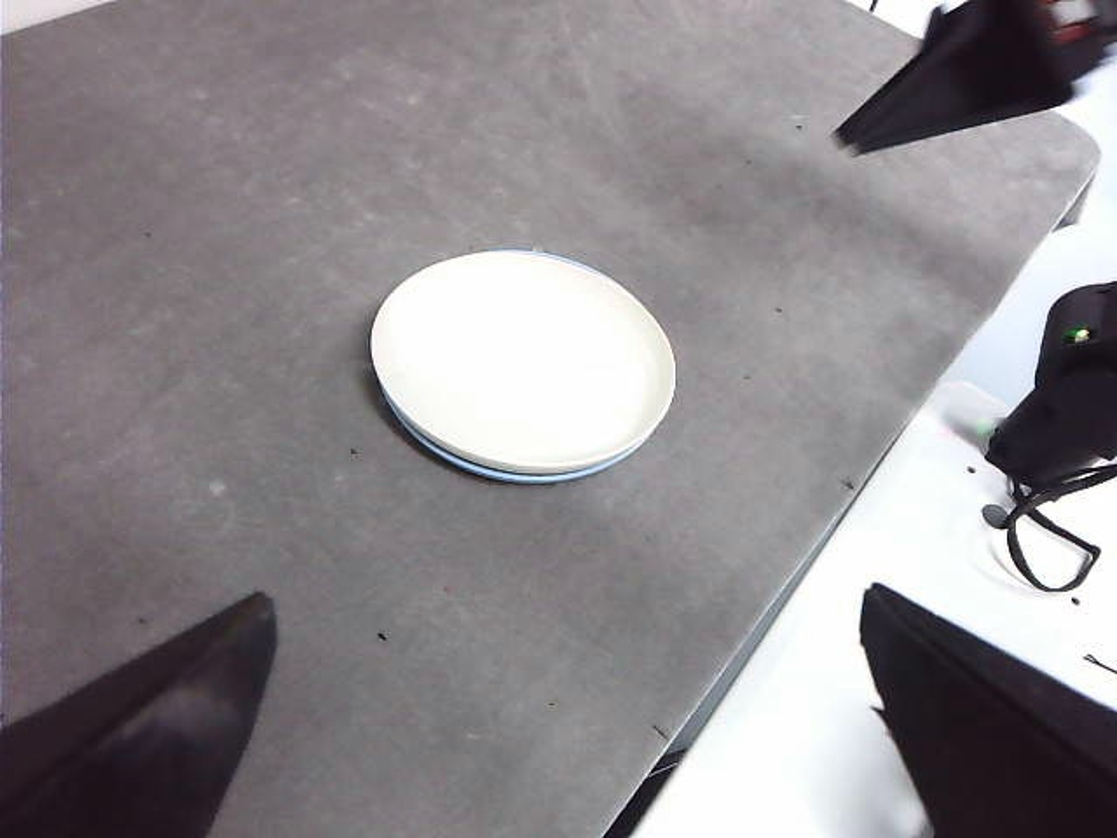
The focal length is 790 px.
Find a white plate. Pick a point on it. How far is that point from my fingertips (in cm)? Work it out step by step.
Where the fingertips would meet: at (577, 610), depth ≈ 12.3 cm
White plate: at (517, 357), depth ≈ 55.2 cm
Forward = object depth − fingertip depth = 55.2 − 12.3 = 42.9 cm
Right of the fingertips ≈ -3.9 cm
Down from the fingertips ≈ -7.4 cm
Total distance = √(forward² + right² + down²) = √(42.9² + (-3.9)² + (-7.4)²) = 43.7 cm
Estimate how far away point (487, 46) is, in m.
0.789
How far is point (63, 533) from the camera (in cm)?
44.0
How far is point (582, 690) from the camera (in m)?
0.433
